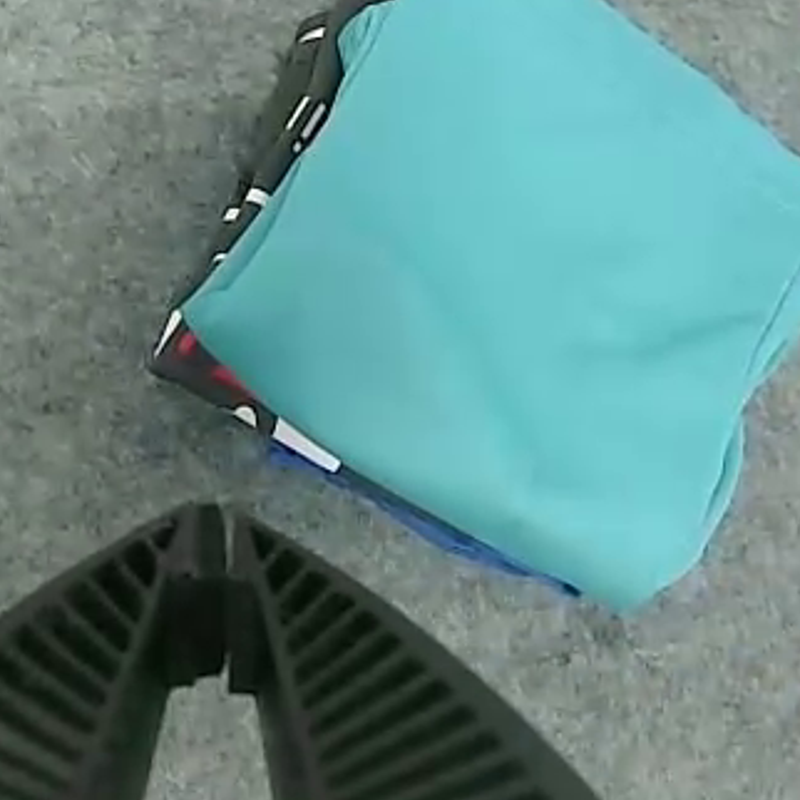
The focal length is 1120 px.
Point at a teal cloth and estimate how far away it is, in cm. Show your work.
Pixel: (532, 269)
Edge pixels: (321, 133), (756, 389)
Span in the image = √((756 − 321)² + (389 − 133)²) = 505 px
Physical span ≈ 13.9 cm
Depth = focal length × physical span ÷ span in the image = 1120 × 13.9 ÷ 505 = 30.8 cm
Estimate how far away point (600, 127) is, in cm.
32.4
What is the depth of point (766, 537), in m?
0.408
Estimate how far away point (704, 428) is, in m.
0.298
